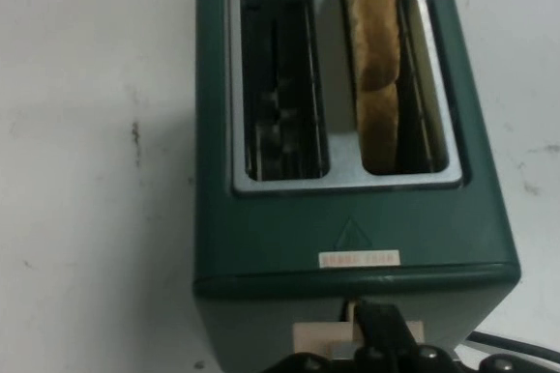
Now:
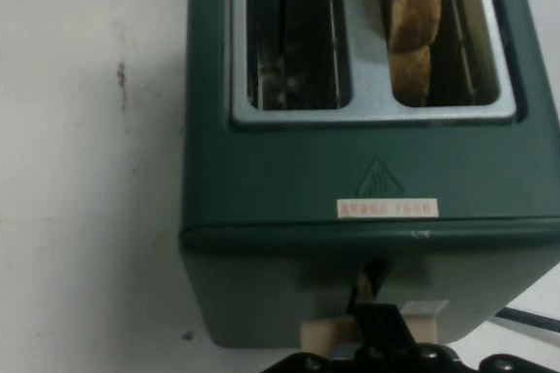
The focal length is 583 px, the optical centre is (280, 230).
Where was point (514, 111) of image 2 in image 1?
[460, 177]
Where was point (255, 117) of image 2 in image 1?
[253, 187]
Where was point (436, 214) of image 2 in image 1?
[398, 262]
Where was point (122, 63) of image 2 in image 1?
[136, 122]
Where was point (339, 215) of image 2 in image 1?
[321, 266]
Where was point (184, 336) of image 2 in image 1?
[195, 365]
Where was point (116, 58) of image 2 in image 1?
[130, 118]
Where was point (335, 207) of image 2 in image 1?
[317, 259]
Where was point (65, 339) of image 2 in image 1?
[89, 371]
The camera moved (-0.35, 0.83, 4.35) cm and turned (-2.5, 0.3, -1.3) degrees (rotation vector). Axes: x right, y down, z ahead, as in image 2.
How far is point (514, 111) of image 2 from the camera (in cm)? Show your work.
In image 1: (460, 177)
Lens distortion: small
Corrected for the turn = (460, 177) rotated by (2.5, -0.3, 1.3) degrees = (459, 155)
Parallax in x = 459 - 514 = -55 px
Pixels from centre = 459 - 280 = 179 px
Depth = (focal length · move right - pixels from centre · move ahead) / parallax = (583 · (-0.35) - 179 · 4.35) / (-55) = (-204.05 - 778.65) / (-55) = -982.7 / (-55) = 17.9 cm
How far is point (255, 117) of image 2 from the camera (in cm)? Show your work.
In image 1: (253, 187)
Lens distortion: small
Corrected for the turn = (253, 187) rotated by (2.5, -0.3, 1.3) degrees = (251, 161)
Parallax in y = 161 - 117 = 44 px
Pixels from centre = 161 - 230 = -69 px
Depth = (focal length · move down - pixels from centre · move ahead) / parallax = (583 · 0.83 - (-69) · 4.35) / 44 = (483.89 - (-300.15)) / 44 = 784.04 / 44 = 17.8 cm
